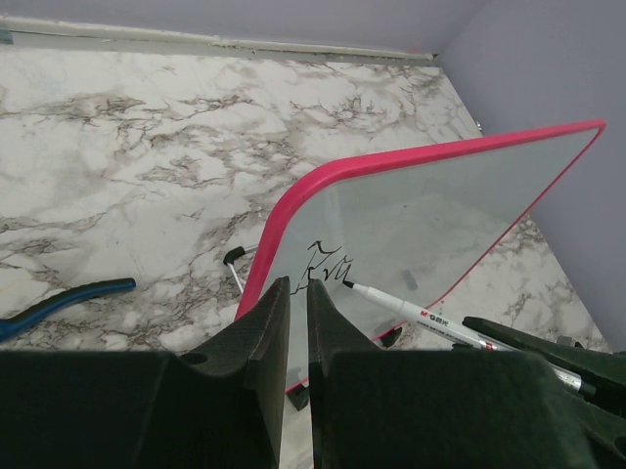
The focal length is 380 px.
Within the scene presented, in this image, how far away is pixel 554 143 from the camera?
0.26 meters

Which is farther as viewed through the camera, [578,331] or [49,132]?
[578,331]

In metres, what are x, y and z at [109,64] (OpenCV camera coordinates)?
(-0.236, -0.198, 0.431)

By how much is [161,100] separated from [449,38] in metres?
0.68

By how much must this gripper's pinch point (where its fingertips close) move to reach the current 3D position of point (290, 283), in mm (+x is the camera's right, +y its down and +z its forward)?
(-4, 1, 21)

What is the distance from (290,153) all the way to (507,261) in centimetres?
43.0

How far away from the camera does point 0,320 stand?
27.8 centimetres

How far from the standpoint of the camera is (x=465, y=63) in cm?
84.4

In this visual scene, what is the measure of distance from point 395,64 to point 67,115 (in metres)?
0.59

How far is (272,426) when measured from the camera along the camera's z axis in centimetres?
10.3

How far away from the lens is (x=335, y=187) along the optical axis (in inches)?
5.50

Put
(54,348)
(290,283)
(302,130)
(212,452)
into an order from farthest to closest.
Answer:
1. (302,130)
2. (54,348)
3. (290,283)
4. (212,452)

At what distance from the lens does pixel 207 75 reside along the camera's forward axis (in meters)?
0.50

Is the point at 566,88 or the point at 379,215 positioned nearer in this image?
the point at 379,215

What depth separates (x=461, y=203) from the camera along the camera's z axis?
231 mm

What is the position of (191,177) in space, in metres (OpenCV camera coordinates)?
(-0.139, -0.069, 0.425)

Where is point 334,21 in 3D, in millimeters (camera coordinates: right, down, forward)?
(29, -359, 625)

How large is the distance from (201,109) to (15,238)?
24.6cm

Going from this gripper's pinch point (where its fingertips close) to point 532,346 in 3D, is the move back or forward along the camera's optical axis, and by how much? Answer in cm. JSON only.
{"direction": "forward", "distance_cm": 4.6}

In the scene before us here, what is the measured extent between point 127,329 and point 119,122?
223mm

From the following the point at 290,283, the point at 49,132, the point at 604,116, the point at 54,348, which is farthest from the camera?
the point at 604,116

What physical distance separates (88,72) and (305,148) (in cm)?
26.8

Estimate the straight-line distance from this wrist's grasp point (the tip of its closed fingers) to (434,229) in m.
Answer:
0.12

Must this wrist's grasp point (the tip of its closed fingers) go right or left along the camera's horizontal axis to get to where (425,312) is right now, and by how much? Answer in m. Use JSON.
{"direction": "right", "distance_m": 0.067}

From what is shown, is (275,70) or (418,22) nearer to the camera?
(275,70)

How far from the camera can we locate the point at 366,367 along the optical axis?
34mm

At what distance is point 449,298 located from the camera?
55.5cm
